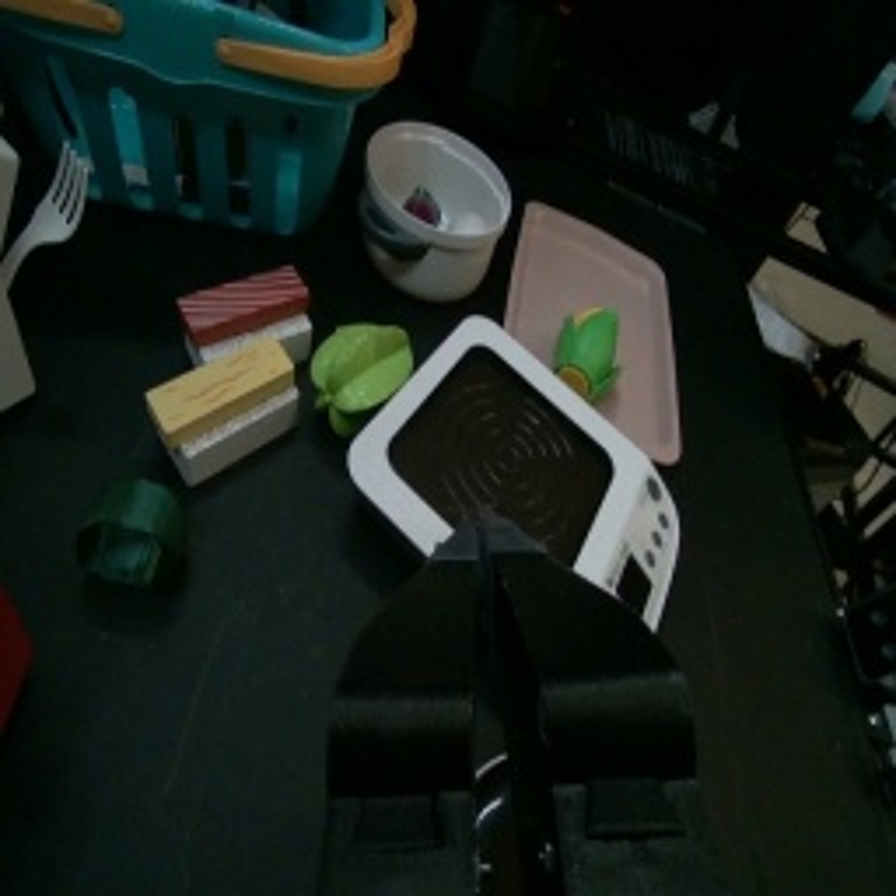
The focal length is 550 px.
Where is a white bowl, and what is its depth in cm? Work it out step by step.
Pixel: (446, 260)
Edges: (424, 299), (445, 132)
Span in pixels = sqrt((445 - 424)^2 + (299 - 132)^2) = 168 px
Actual span ≈ 13.1 cm
Depth = focal length * actual span / span in pixels = 550 * 13.1 / 168 = 42.9 cm
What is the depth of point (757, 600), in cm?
38.5
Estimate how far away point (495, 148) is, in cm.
61.2
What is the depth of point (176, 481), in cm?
30.1
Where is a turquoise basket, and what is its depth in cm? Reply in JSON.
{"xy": [201, 110], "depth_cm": 33.8}
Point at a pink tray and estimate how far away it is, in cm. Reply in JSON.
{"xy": [565, 267], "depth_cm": 52.9}
